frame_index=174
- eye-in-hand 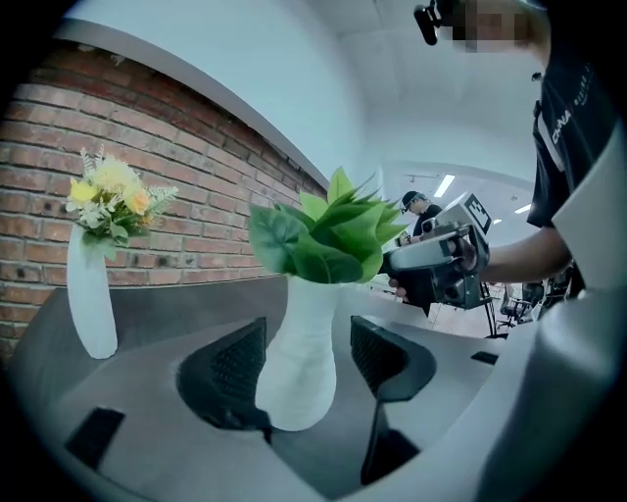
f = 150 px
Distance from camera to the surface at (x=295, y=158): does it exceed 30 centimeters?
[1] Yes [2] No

1

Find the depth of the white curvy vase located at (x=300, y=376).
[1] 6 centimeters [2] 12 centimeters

2

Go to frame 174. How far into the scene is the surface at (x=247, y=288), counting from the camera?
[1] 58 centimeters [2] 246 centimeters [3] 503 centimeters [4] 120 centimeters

1

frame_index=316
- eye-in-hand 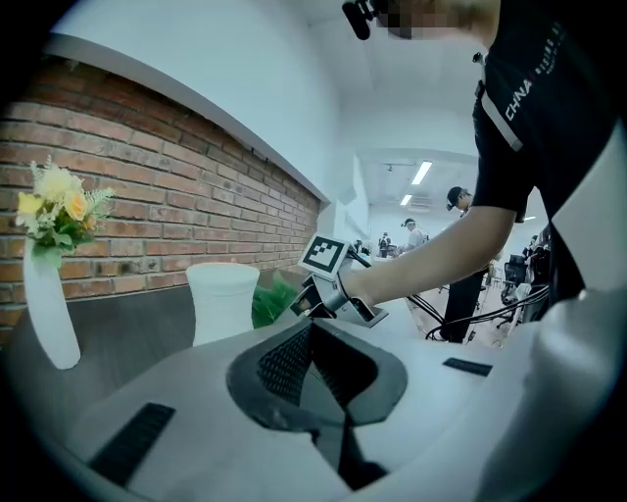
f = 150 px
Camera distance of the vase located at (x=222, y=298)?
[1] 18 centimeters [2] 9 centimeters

2

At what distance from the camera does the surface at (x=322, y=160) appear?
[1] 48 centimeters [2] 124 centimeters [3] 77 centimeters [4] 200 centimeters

2

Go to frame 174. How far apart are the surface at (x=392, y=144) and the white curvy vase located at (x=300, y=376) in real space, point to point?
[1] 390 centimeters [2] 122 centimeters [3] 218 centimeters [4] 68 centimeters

3

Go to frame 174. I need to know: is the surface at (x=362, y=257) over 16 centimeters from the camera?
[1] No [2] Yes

1

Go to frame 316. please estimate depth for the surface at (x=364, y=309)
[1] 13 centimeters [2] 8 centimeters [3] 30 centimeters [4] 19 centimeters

4

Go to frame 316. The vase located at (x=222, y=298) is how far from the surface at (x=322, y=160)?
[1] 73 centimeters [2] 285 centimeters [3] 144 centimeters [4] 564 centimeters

3

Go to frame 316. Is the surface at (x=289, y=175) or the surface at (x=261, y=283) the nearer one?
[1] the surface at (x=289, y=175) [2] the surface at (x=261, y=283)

2

